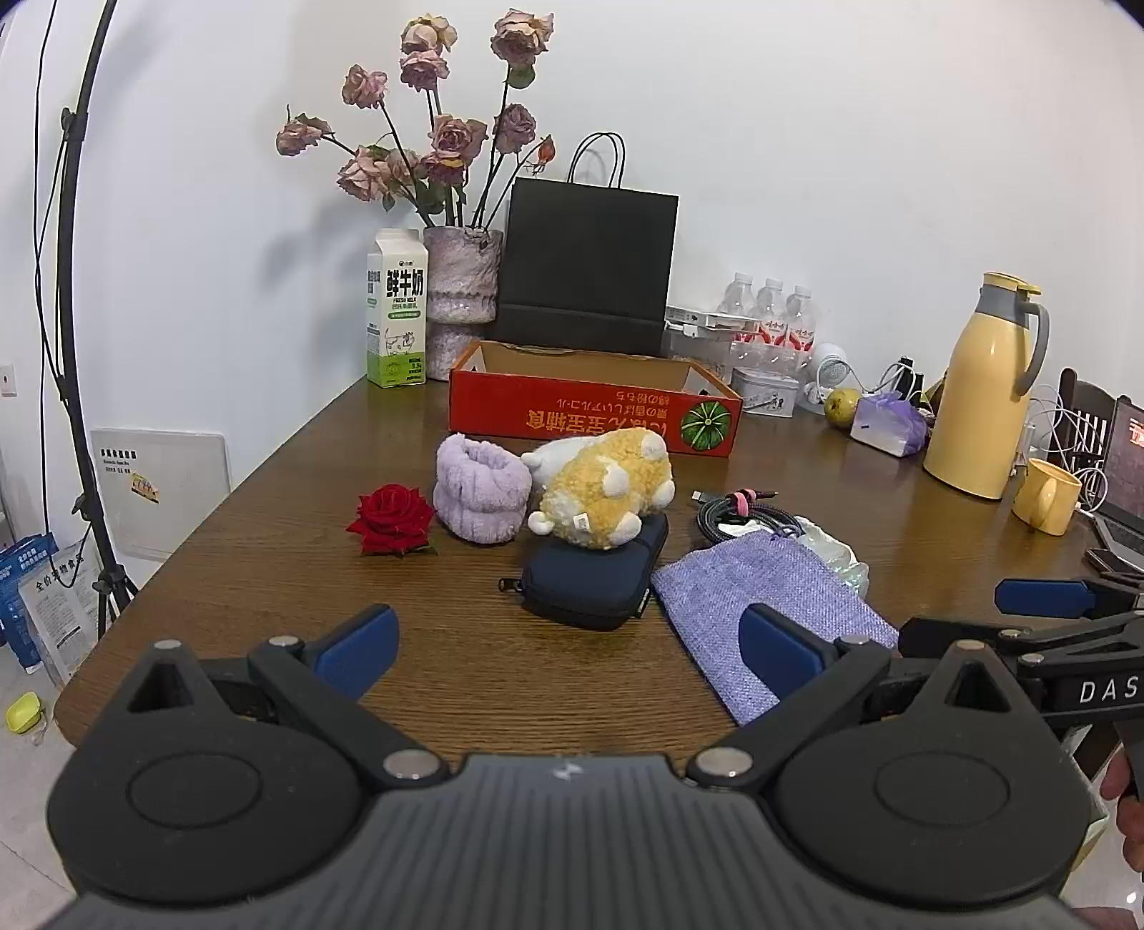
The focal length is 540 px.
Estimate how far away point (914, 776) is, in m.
0.048
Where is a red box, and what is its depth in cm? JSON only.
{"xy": [522, 392], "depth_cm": 56.3}
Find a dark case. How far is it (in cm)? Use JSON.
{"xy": [593, 589], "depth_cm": 29.5}
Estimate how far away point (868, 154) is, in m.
0.780
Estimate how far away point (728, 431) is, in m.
0.589
